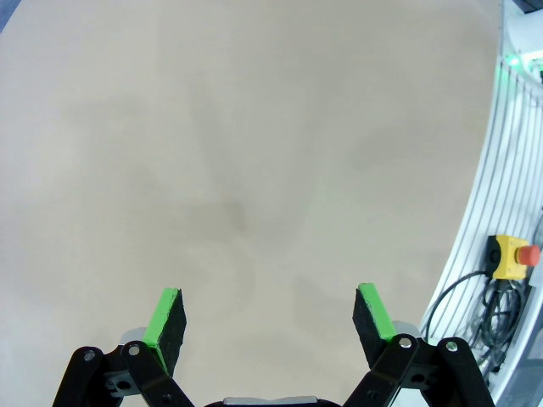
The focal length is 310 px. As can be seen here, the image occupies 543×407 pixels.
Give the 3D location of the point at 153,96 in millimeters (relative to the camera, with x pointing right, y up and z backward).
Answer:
(-107, 102, -255)

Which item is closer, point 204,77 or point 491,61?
point 204,77

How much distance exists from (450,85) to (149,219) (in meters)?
0.357

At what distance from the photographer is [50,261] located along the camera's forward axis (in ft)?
0.812

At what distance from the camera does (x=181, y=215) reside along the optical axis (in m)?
0.266

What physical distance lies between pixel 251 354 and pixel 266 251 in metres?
0.107

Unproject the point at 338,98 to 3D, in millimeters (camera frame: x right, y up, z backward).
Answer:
(65, 106, -281)

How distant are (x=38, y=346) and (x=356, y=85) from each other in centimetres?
44.3

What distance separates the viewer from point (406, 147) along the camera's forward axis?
29.5 cm

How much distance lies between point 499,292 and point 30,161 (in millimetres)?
744

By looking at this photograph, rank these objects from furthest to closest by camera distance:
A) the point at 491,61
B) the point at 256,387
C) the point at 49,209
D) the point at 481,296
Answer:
the point at 481,296 > the point at 491,61 > the point at 256,387 > the point at 49,209

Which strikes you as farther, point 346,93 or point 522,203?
point 522,203

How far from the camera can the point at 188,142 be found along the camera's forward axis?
0.263m

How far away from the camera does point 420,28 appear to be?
29.1cm

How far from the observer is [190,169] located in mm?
264

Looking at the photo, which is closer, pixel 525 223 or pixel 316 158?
pixel 316 158

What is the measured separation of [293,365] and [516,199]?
55.5cm

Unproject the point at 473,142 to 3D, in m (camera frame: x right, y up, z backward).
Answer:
(0.244, 0.080, -0.309)

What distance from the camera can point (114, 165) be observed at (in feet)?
0.831

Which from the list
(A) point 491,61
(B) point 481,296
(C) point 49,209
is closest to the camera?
(C) point 49,209

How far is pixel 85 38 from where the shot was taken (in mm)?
238

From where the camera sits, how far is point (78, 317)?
0.835 ft

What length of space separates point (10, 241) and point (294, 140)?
0.312 metres
